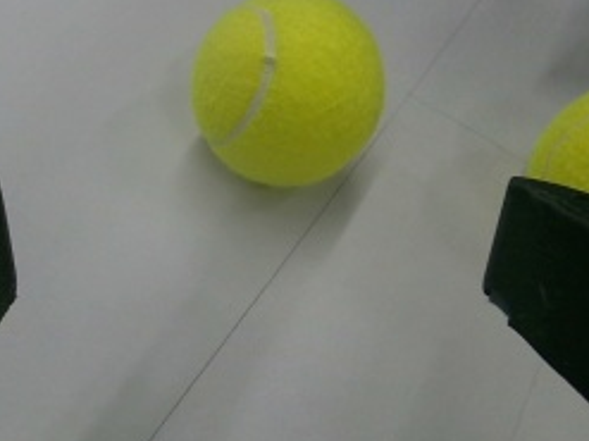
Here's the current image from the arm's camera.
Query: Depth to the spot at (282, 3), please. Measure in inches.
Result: Depth: 6.3 in.
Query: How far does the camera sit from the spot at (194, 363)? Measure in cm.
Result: Around 15.9 cm.
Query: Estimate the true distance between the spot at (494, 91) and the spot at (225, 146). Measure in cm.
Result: About 15.4 cm.
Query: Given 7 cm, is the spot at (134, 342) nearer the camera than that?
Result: No.
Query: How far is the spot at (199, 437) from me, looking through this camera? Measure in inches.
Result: Around 5.8 in.
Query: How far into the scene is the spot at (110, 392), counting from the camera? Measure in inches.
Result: 5.8 in or so.
